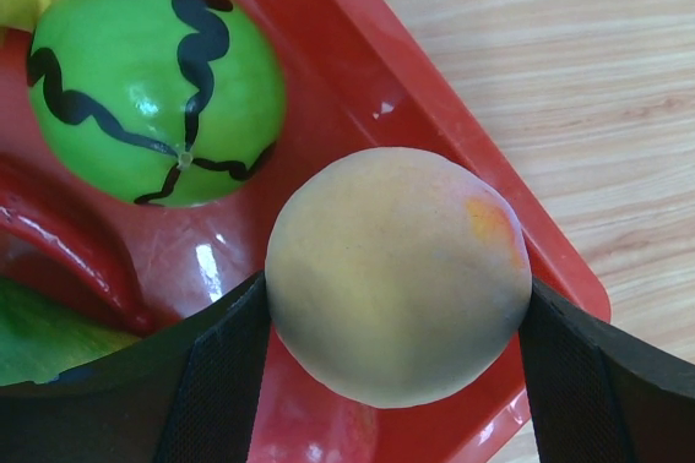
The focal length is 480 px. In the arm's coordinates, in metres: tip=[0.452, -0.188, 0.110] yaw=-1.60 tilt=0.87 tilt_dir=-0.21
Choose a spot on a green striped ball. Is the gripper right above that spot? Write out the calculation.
Green striped ball: pixel (153, 85)
Going straight down, the gripper lands at: (396, 288)
Error right in the image ≈ -0.072 m
Error up in the image ≈ 0.060 m
Image right, in the arm's axes = (cos(yaw), sin(yaw)) = (cos(-1.60), sin(-1.60)) = (-0.029, -1.000)
Image up, in the arm's axes = (-sin(yaw), cos(yaw)) = (1.000, -0.029)
Move = error right · image right + error up · image up = -0.072 · (-0.029, -1.000) + 0.060 · (1.000, -0.029) = (0.062, 0.070) m
New position = tip + move = (0.452, -0.188) + (0.062, 0.070) = (0.514, -0.118) m
Distance to move = √(0.062² + 0.070²) = 0.094 m
Lined up (within 0.02 m)? 0.094 ≥ 0.02, so no
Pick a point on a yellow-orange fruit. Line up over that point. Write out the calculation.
Yellow-orange fruit: pixel (398, 278)
Going straight down, the gripper lands at: (396, 288)
Error right in the image ≈ -0.007 m
Error up in the image ≈ 0.008 m
Image right, in the arm's axes = (cos(yaw), sin(yaw)) = (cos(-1.60), sin(-1.60)) = (-0.029, -1.000)
Image up, in the arm's axes = (-sin(yaw), cos(yaw)) = (1.000, -0.029)
Move = error right · image right + error up · image up = -0.007 · (-0.029, -1.000) + 0.008 · (1.000, -0.029) = (0.008, 0.007) m
New position = tip + move = (0.452, -0.188) + (0.008, 0.007) = (0.460, -0.181) m
Distance to move = √(0.008² + 0.007²) = 0.011 m
Lined up already (within 0.02 m)? 0.011 < 0.02, so yes
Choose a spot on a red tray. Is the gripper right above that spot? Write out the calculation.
Red tray: pixel (367, 34)
Going straight down, the gripper lands at: (396, 288)
Error right in the image ≈ -0.008 m
Error up in the image ≈ 0.083 m
Image right, in the arm's axes = (cos(yaw), sin(yaw)) = (cos(-1.60), sin(-1.60)) = (-0.029, -1.000)
Image up, in the arm's axes = (-sin(yaw), cos(yaw)) = (1.000, -0.029)
Move = error right · image right + error up · image up = -0.008 · (-0.029, -1.000) + 0.083 · (1.000, -0.029) = (0.083, 0.006) m
New position = tip + move = (0.452, -0.188) + (0.083, 0.006) = (0.535, -0.182) m
Distance to move = √(0.083² + 0.006²) = 0.083 m
Lined up (within 0.02 m)? 0.083 ≥ 0.02, so no
